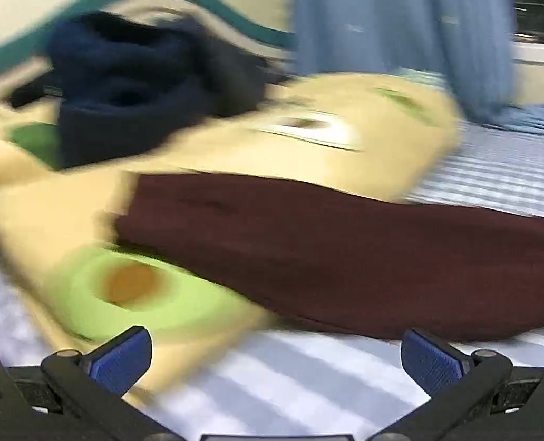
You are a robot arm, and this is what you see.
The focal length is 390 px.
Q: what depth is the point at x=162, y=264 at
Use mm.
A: 289 millimetres from the camera.
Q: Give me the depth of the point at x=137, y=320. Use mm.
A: 254 millimetres.
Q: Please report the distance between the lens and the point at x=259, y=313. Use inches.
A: Somewhere near 12.2 inches.
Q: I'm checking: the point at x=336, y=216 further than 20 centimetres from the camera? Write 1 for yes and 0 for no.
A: 1
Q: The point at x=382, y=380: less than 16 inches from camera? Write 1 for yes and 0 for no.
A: 1
